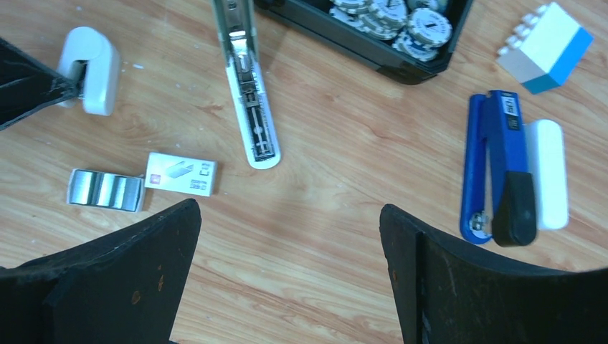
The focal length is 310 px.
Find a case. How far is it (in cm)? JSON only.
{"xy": [302, 14], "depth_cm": 25.9}
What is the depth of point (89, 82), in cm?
24.7
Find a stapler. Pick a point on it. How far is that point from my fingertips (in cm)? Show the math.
Where the fingertips would meet: pixel (288, 207), depth: about 14.9 cm
Stapler: pixel (513, 154), depth: about 27.2 cm
Forward = object depth - fingertip depth = 27.2 - 14.9 = 12.3 cm
Right of the fingertips: about 19.6 cm
Down from the fingertips: about -3.2 cm
Total distance = sqrt(forward^2 + right^2 + down^2) = sqrt(12.3^2 + 19.6^2 + (-3.2)^2) = 23.4 cm
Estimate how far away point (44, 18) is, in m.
0.264
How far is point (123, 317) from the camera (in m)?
0.085
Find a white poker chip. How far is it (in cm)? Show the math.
Location: (429, 26)
Edges: (408, 18), (450, 37)
Size in pixels = sqrt((450 - 408)^2 + (37 - 18)^2) = 46 px
True size: about 4.1 cm
Distance from the camera = focal length * true size / size in pixels = 310 * 4.1 / 46 = 27.6 cm
